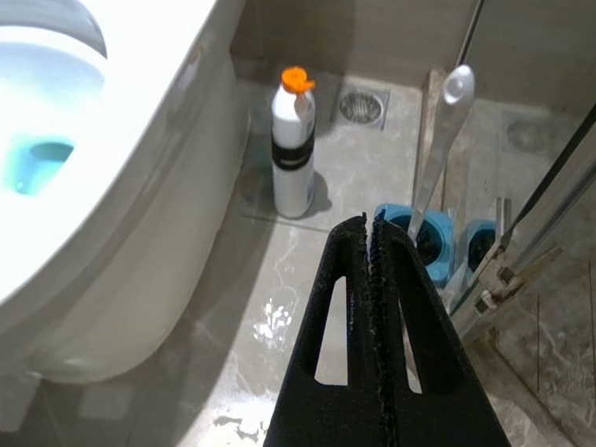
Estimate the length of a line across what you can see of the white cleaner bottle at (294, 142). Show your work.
Real size ~ 5.8 cm
Endpoints: (271, 142), (313, 142)
Apparent size = 313 - 271 = 42 px
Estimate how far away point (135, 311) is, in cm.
63.6
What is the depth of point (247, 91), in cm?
97.3
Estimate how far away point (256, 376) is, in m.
0.722
